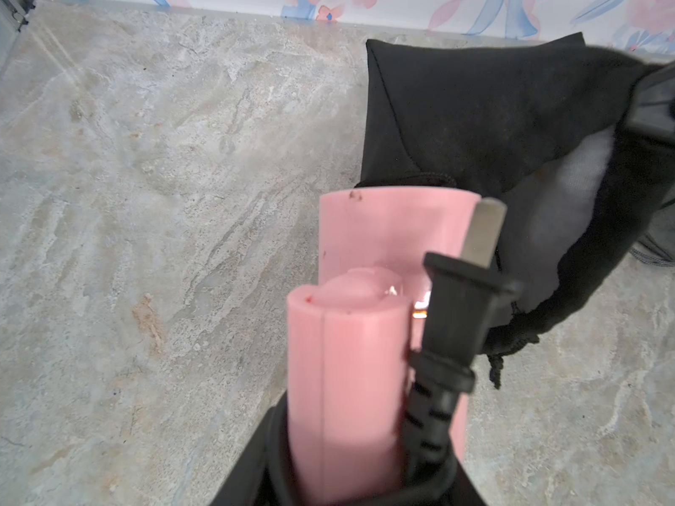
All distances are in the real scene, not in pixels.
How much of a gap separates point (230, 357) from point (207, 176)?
18.3cm

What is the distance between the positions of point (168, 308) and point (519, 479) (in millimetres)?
348

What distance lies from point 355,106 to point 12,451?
44.5 centimetres

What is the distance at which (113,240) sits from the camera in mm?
284

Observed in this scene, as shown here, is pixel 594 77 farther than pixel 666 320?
No

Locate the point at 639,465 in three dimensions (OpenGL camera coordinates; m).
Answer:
(0.286, -0.188, -0.254)

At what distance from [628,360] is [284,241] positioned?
38.2 centimetres

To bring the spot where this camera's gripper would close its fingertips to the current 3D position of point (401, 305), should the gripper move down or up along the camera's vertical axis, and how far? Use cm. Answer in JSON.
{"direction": "up", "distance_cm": 4.1}

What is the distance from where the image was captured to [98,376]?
0.24 metres

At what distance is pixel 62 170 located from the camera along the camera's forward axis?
1.002 feet

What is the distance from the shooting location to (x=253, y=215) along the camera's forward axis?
1.003 ft

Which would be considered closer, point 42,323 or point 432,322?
point 432,322

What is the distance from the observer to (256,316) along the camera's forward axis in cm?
27.1

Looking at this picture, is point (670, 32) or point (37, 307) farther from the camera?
point (670, 32)

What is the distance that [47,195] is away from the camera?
294mm

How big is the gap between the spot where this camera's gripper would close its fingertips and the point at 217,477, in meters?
0.20

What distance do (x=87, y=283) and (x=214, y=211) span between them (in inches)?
5.00

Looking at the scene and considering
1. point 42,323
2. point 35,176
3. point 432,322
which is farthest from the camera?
point 35,176

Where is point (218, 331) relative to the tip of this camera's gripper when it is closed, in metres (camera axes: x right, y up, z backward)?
(-0.112, -0.016, -0.169)

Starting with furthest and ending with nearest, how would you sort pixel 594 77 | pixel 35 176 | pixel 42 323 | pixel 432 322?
pixel 35 176
pixel 42 323
pixel 594 77
pixel 432 322

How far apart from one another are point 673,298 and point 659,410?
129mm

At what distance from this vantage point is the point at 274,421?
81 millimetres

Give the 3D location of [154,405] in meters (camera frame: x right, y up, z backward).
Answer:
(-0.152, -0.119, -0.239)

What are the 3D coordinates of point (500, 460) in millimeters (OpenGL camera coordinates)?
(146, -174, -246)

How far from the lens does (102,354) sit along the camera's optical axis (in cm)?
24.9

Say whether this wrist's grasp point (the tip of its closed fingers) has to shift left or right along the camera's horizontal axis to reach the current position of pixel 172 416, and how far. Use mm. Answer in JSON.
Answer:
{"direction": "left", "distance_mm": 140}

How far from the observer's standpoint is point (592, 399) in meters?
0.27
